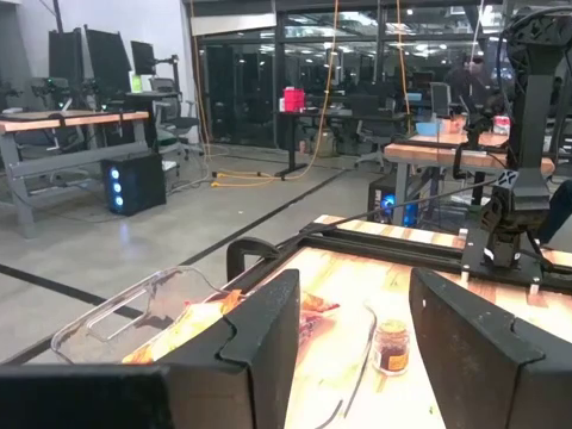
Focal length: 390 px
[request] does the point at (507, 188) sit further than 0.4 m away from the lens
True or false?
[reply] True
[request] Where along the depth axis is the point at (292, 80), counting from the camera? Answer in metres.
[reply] 4.961 m
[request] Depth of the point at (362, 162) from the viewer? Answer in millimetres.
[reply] 4940 mm
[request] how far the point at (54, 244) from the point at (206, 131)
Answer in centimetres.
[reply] 296.4 cm
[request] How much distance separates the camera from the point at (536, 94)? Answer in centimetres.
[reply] 52.4 cm
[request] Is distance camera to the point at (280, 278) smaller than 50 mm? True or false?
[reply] False
